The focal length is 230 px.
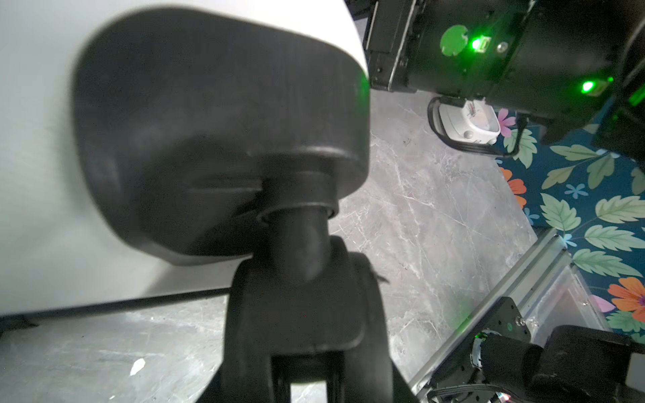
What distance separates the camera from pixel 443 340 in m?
0.32

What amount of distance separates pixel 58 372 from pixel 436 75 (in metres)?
0.37

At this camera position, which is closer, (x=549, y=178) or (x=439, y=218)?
(x=439, y=218)

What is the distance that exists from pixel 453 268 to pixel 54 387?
46.8 cm

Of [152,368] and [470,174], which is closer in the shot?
[152,368]

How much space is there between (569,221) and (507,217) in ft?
0.43

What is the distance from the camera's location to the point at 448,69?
140mm

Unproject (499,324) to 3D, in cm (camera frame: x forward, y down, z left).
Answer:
(34.5, 17.3, -28.8)

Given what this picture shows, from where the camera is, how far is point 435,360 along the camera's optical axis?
0.31 meters

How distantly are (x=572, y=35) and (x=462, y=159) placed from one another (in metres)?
0.35

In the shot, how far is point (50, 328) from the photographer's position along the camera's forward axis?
7.73 inches

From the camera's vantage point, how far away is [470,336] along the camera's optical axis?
325 mm

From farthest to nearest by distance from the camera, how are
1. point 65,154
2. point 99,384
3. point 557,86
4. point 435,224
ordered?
point 435,224 > point 99,384 > point 557,86 > point 65,154

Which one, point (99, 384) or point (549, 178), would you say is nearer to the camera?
point (99, 384)

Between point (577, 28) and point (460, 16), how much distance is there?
51 millimetres

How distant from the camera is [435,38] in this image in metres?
0.14

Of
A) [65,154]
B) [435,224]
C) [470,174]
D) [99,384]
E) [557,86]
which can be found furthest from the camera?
[470,174]

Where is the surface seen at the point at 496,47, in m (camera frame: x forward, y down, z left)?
(0.124, -0.080, -0.101)

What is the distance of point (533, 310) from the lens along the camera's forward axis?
39.0cm

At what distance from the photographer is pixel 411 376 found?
0.29 metres

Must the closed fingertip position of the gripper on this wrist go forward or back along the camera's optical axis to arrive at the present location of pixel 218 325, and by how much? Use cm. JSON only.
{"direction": "forward", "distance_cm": 14.1}

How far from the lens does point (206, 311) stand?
0.770 feet

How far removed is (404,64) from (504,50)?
53 mm

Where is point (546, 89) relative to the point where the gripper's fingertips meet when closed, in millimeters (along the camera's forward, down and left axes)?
(25, -108, -125)

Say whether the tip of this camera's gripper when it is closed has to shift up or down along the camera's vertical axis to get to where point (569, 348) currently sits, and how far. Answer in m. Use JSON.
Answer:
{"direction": "down", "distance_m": 0.081}

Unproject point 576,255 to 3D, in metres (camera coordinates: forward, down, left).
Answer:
(0.446, 0.095, -0.525)

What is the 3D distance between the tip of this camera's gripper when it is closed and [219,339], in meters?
0.18
